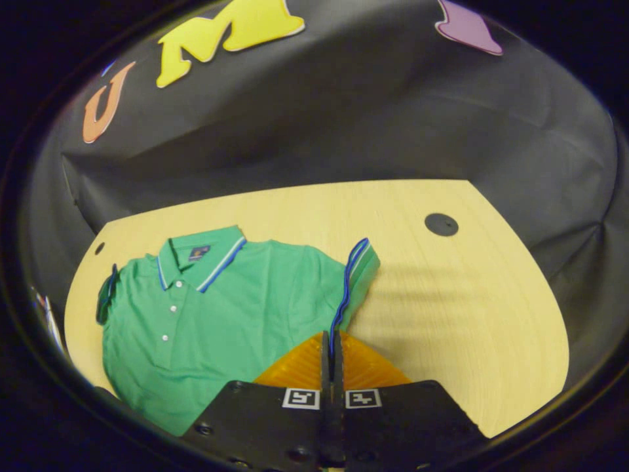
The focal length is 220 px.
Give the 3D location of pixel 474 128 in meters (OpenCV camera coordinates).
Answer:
(0.285, -0.230, 0.247)

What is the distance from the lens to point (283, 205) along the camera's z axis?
34.6 cm

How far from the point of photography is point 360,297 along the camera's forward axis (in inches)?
6.90

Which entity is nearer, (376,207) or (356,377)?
(356,377)

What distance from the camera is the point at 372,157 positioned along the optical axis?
35.2 cm

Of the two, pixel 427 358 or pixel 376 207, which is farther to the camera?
pixel 376 207

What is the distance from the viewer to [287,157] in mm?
372

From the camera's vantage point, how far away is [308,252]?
0.858 feet

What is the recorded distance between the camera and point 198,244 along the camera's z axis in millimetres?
296

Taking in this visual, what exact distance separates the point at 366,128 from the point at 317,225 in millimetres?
209

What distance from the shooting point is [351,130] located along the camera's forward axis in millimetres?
316

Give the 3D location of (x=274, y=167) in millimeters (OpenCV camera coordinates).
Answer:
(-80, -153, 392)

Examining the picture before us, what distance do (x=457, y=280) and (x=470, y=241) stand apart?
81 millimetres

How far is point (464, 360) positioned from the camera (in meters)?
0.130

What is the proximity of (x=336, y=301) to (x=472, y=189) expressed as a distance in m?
0.363

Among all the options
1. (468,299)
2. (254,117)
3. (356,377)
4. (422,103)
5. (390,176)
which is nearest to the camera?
(356,377)

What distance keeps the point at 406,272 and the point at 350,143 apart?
0.868 ft

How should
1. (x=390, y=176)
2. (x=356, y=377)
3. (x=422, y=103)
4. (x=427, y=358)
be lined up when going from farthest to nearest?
(x=390, y=176), (x=422, y=103), (x=427, y=358), (x=356, y=377)

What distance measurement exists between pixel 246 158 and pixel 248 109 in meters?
0.117

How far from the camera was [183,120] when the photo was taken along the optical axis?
0.981 feet

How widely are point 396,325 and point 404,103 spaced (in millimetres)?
364

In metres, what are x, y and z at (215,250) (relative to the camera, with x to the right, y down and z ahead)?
(-0.142, 0.023, 0.276)

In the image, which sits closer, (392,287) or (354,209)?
(392,287)
